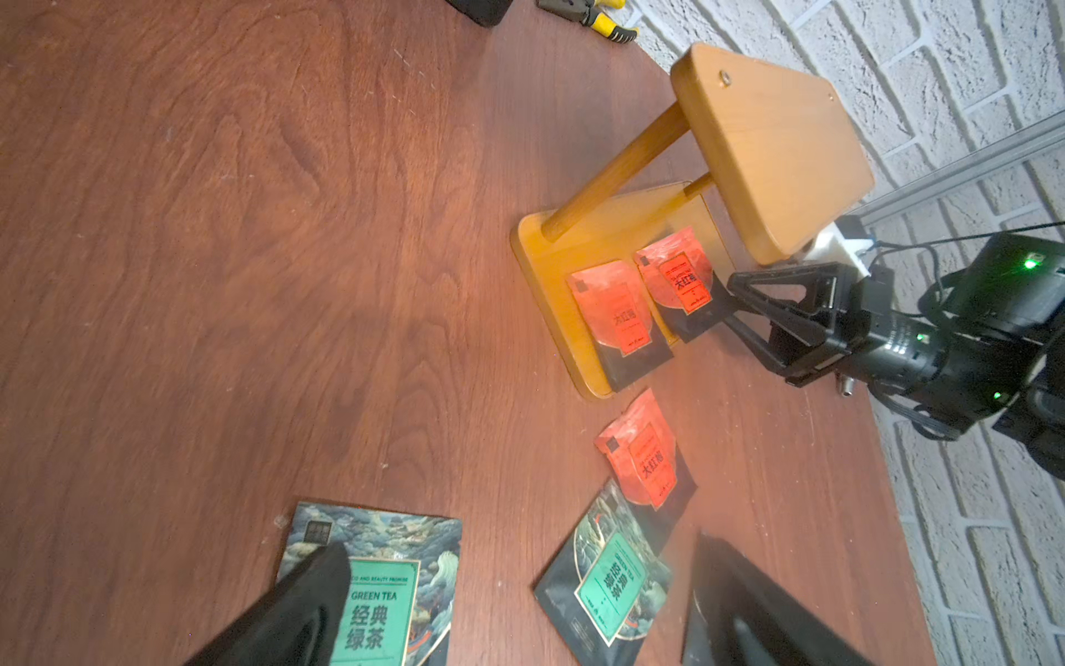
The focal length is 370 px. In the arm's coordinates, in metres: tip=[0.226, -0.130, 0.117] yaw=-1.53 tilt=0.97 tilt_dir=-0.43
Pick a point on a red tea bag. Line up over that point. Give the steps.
Red tea bag: pixel (608, 289)
Spot straight below the gripper: (400, 524)
Error right in the image ≈ 0.142 m
Error up in the image ≈ 0.153 m
Image right, in the arm's axes = (cos(yaw), sin(yaw)) = (cos(-1.53), sin(-1.53)) = (0.041, -0.999)
Image up, in the arm's axes = (-sin(yaw), cos(yaw)) = (0.999, 0.041)
Move = error right × image right + error up × image up = 0.142 × (0.041, -0.999) + 0.153 × (0.999, 0.041) = (0.159, -0.136) m
Goal = tip + move = (0.226, -0.130) + (0.159, -0.136) = (0.385, -0.266) m
Distance to move = √(0.159² + (-0.136)²) = 0.209 m
Lined up before moving (within 0.02 m)? 0.209 ≥ 0.02, so no
